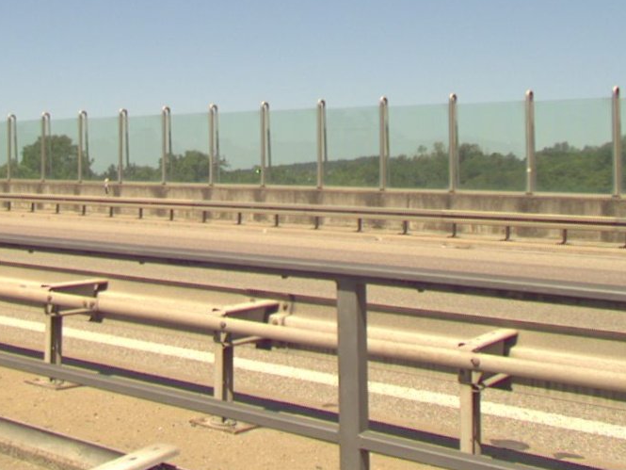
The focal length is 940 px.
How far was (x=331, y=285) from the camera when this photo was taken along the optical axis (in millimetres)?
13340

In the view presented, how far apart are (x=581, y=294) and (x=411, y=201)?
40.6 ft

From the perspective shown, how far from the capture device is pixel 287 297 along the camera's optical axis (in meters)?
11.6

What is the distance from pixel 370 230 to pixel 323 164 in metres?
2.36

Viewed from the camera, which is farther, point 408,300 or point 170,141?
point 170,141

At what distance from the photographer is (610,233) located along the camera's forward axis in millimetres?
22038

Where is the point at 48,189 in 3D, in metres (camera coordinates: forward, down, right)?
(33.33, -1.53, -9.64)

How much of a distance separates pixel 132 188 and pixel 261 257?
46.8 ft

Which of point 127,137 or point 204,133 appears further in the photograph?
point 127,137

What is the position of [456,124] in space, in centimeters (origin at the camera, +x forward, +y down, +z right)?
(2503, -279, 360)

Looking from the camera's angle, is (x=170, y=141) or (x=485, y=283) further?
(x=170, y=141)

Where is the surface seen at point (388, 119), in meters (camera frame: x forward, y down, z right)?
(26.23, -3.09, 2.00)

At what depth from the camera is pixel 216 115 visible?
29.4 metres

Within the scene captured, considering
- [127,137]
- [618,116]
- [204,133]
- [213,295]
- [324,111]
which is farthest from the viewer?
[127,137]

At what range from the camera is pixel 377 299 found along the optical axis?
11.8 metres

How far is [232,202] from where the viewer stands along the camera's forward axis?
28.9 m

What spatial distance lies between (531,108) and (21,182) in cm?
1946

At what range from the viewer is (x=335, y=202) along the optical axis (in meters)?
26.9

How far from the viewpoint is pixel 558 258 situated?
813 inches

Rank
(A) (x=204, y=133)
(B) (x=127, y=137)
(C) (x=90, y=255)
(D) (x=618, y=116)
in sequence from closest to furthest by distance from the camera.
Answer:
(C) (x=90, y=255) < (D) (x=618, y=116) < (A) (x=204, y=133) < (B) (x=127, y=137)

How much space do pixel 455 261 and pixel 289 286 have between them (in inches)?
257

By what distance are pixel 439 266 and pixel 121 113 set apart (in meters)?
16.9

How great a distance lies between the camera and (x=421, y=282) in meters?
14.3
